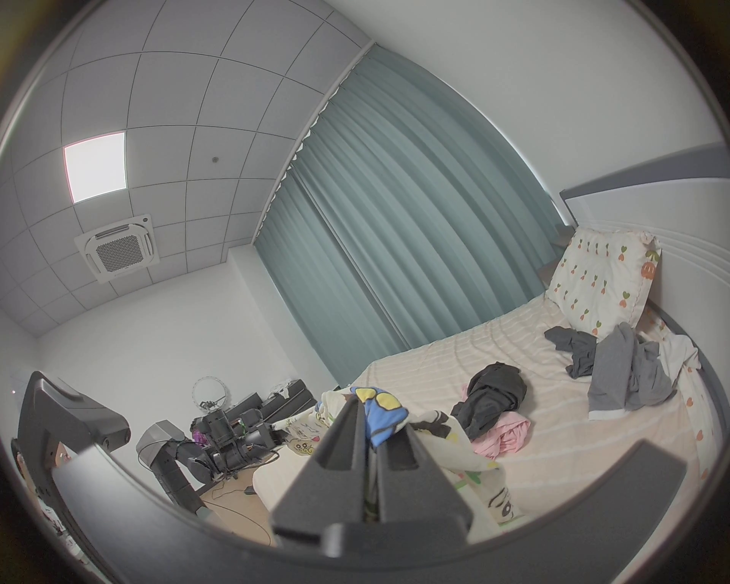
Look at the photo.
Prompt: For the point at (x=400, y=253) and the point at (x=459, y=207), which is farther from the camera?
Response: point at (x=400, y=253)

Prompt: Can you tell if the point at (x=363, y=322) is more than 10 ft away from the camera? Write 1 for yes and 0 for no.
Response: 0

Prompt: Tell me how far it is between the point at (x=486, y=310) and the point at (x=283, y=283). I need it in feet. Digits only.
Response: 9

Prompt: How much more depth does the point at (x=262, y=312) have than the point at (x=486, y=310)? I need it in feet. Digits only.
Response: 5

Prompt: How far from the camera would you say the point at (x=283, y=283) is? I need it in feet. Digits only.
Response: 10

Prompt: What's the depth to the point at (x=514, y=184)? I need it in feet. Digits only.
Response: 3

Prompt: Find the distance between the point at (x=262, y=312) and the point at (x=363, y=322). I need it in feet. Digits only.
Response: 5

